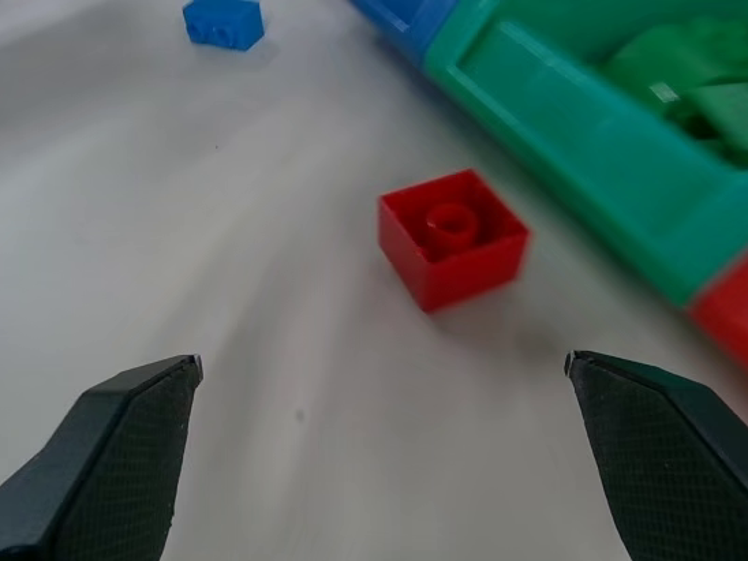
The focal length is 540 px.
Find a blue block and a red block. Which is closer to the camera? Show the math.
Blue block: pixel (224, 23), depth ≈ 24.5 cm
Red block: pixel (452, 239), depth ≈ 15.6 cm
Comparison: 15.6 < 24.5
Closer: red block
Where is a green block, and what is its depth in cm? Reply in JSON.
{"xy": [679, 212], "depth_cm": 12.7}
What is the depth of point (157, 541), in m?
0.079
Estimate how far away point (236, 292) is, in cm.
18.0
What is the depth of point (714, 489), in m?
0.063
